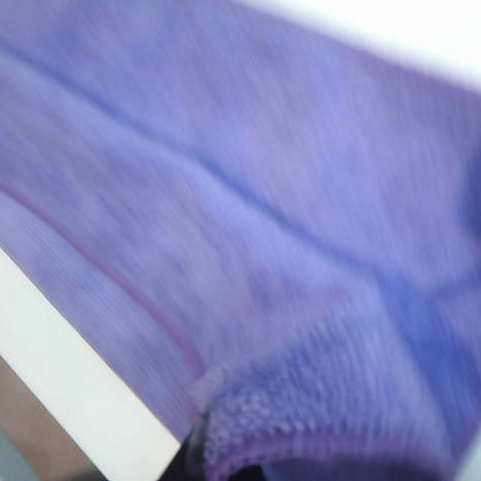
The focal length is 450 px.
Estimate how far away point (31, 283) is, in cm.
23.3
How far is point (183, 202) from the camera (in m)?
0.17
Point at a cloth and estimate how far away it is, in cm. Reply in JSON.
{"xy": [310, 241], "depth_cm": 14.7}
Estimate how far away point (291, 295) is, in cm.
14.8
